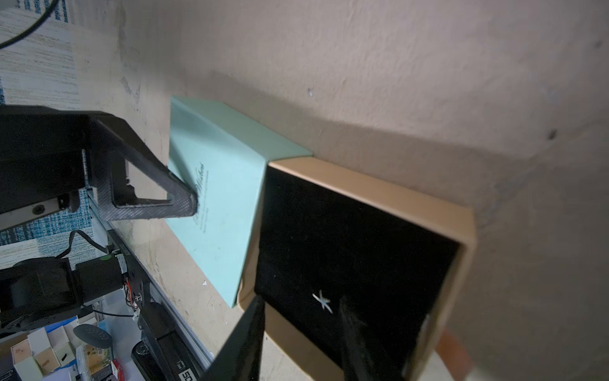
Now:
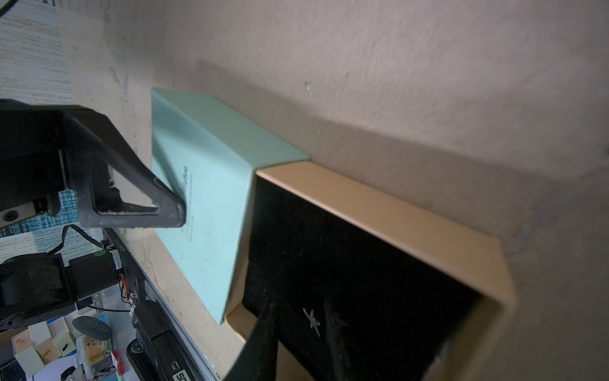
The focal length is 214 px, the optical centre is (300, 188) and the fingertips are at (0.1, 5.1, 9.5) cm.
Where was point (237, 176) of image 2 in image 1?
[252, 167]
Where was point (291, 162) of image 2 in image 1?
[297, 157]
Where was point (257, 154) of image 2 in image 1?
[269, 149]
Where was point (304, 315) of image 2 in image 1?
[313, 295]
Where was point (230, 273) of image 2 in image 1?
[243, 258]
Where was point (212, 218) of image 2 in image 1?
[226, 208]
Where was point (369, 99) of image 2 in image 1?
[363, 102]
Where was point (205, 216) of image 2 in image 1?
[219, 207]
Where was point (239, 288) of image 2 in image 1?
[251, 274]
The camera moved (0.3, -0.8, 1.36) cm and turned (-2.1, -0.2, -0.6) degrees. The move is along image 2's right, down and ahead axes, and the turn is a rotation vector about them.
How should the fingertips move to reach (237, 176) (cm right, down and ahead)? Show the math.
Match in image 1: (252, 167)
Lens distortion: small
With the camera's turn undone = (252, 167) rotated by (2.1, 0.2, 0.6) degrees = (253, 159)
Disparity in y = 159 − 176 = -17 px
Pixels from centre = 159 − 188 = -29 px
Depth = (focal length × move down − pixels from centre × move ahead) ÷ disparity = (214 × (-0.8) − (-29) × 1.36) ÷ (-17) = (-171.2 − (-39.44)) ÷ (-17) = -131.76 ÷ (-17) = 7.8 cm
Right of the camera = (x − centre x) × depth ÷ focal length = (237 − 300) × 7.8 ÷ 214 = -2.3 cm
Down from the camera = (y − centre y) × depth ÷ focal length = (176 − 188) × 7.8 ÷ 214 = -0.4 cm
From the fingertips = (right, down, depth) − fingertips = (-2.3, -0.4, 7.8) − (0.1, 5.1, 9.5) = (-2.4, -5.5, -1.7) cm
Between the fingers? no
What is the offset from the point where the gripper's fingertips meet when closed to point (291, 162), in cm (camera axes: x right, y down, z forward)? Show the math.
Match in image 1: (297, 157)
Lens distortion: small
With the camera's turn undone = (297, 157) rotated by (2.1, 0.2, 0.6) degrees = (298, 149)
Disparity in y = 149 − 162 = -13 px
Pixels from centre = 149 − 188 = -39 px
Depth = (focal length × move down − pixels from centre × move ahead) ÷ disparity = (214 × (-0.8) − (-39) × 1.36) ÷ (-13) = (-171.2 − (-53.04)) ÷ (-13) = -118.16 ÷ (-13) = 9.1 cm
Right of the camera = (x − centre x) × depth ÷ focal length = (291 − 300) × 9.1 ÷ 214 = -0.4 cm
Down from the camera = (y − centre y) × depth ÷ focal length = (162 − 188) × 9.1 ÷ 214 = -1.1 cm
From the fingertips = (right, down, depth) − fingertips = (-0.4, -1.1, 9.1) − (0.1, 5.1, 9.5) = (-0.5, -6.2, -0.4) cm
Between the fingers? no
